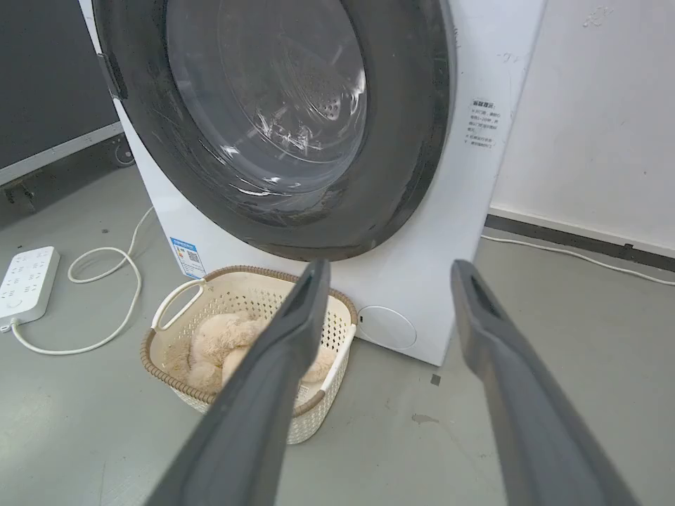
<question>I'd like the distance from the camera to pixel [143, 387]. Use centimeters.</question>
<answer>66.1 centimeters</answer>
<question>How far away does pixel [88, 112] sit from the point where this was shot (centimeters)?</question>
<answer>115.6 centimeters</answer>
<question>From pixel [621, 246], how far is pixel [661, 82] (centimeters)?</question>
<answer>40.9 centimeters</answer>
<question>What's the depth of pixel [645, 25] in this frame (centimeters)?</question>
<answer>57.8 centimeters</answer>
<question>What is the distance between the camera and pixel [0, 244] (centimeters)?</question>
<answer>103.2 centimeters</answer>
